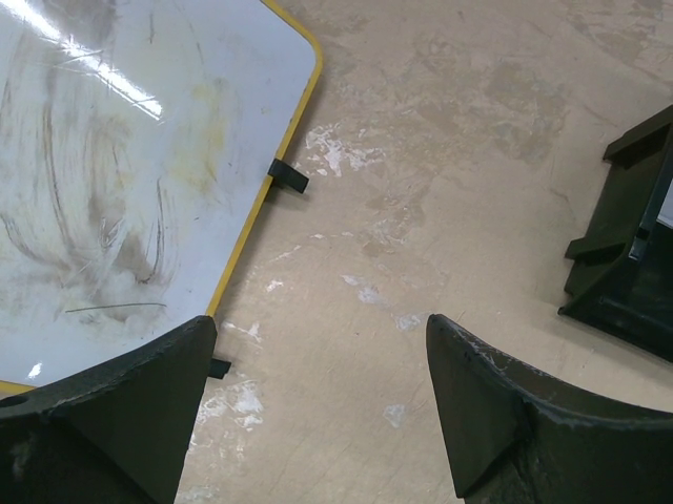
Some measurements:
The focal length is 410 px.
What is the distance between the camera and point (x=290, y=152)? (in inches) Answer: 13.1 inches.
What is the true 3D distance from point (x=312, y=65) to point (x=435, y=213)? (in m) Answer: 0.151 meters.
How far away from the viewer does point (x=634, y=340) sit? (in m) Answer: 0.284 meters.
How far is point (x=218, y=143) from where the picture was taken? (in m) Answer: 0.281 meters.
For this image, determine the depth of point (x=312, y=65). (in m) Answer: 0.315 meters.
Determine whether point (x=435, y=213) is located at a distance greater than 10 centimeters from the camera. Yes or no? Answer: Yes.
